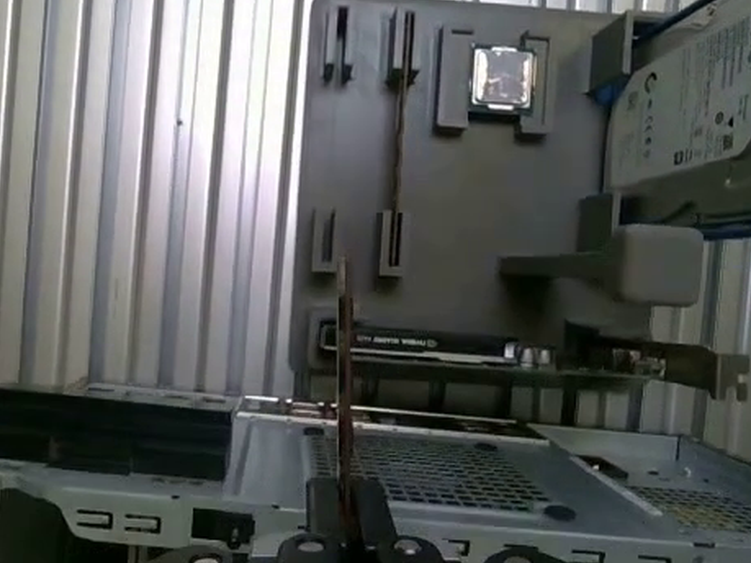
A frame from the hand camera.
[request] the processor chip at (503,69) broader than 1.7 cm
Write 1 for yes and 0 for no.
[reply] 1
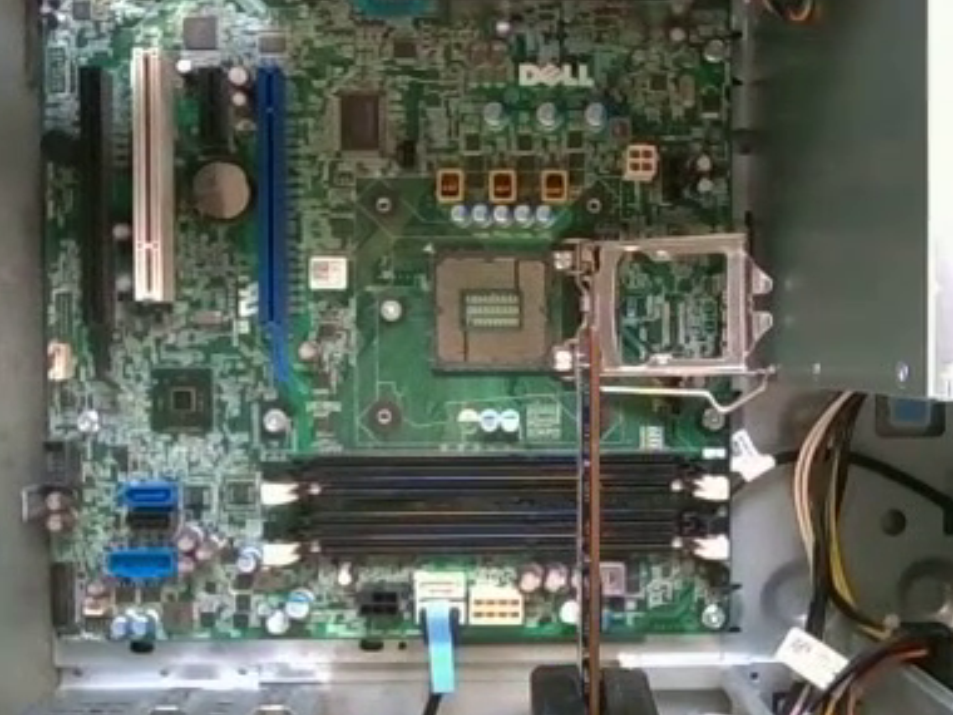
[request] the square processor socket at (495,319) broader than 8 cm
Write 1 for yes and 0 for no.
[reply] 0
